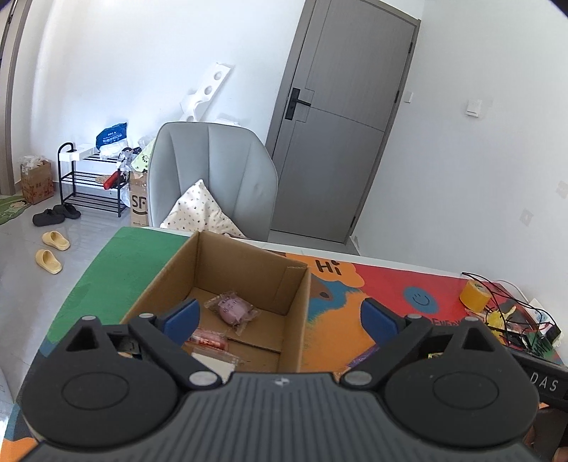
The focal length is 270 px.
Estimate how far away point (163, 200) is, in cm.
69.4
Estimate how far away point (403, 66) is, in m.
1.469
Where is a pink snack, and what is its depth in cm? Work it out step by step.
Location: (233, 307)
Endpoints: (221, 319), (240, 297)
Size in the image = sqrt((240 - 221)^2 + (319 - 297)^2) = 29 px
Real size ≈ 3.6 cm
Depth = focal length * real size / size in the image = 270 * 3.6 / 29 = 33.5 cm
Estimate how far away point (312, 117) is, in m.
1.654
